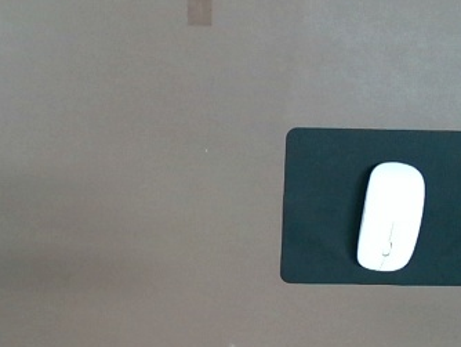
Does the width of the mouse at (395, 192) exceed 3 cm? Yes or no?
yes
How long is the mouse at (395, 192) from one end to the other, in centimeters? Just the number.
11.1
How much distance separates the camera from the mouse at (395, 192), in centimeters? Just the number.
53.2
